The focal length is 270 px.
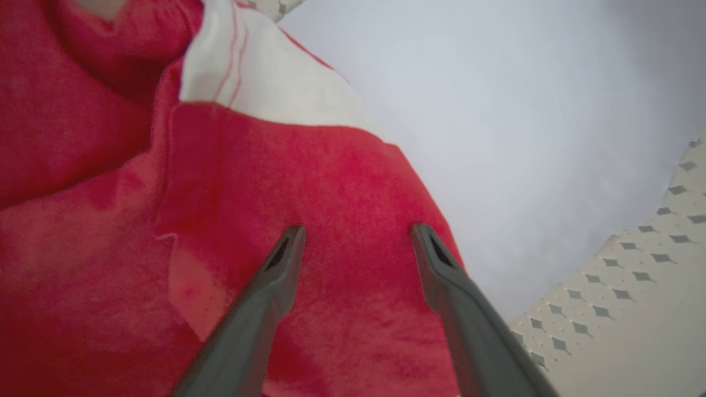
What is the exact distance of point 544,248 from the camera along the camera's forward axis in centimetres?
14.1

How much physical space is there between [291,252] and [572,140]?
0.153 m

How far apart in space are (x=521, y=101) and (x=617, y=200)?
0.229ft

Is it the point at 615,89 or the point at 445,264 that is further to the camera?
the point at 615,89

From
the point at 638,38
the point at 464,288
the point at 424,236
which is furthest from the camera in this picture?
the point at 638,38

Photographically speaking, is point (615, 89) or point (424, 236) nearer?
point (424, 236)

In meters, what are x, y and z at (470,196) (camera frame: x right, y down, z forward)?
(0.064, -0.008, 0.147)

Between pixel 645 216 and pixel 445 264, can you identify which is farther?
pixel 645 216

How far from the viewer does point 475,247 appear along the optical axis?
14.7cm

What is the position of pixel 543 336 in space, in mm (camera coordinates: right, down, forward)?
(90, 60, 124)

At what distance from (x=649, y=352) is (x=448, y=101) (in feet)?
0.453

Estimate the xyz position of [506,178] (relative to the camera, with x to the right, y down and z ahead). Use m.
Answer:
(0.083, -0.017, 0.145)

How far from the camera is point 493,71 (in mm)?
140

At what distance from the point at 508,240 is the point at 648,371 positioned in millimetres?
73

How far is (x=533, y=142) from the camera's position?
0.142 m

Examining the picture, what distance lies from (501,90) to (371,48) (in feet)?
0.239

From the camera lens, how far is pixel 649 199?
12.4 centimetres

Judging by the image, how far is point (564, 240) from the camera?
138 millimetres

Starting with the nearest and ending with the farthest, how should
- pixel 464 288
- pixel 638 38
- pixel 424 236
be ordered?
1. pixel 464 288
2. pixel 424 236
3. pixel 638 38

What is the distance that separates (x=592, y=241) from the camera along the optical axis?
0.440ft

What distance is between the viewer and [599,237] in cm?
13.3

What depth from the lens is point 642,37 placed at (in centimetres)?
12.0
